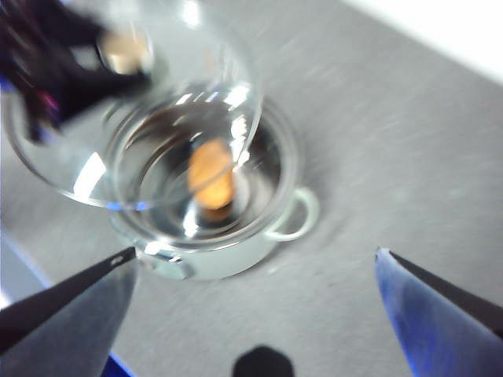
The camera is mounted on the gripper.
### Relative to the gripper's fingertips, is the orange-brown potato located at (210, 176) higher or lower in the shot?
higher

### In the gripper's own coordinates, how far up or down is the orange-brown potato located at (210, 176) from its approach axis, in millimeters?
down: 80 mm

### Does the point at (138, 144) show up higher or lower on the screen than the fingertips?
higher

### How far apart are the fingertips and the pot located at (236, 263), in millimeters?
about 313 mm

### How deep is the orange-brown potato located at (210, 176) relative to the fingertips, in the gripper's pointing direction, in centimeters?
about 31.7 cm

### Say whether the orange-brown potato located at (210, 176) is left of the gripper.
yes

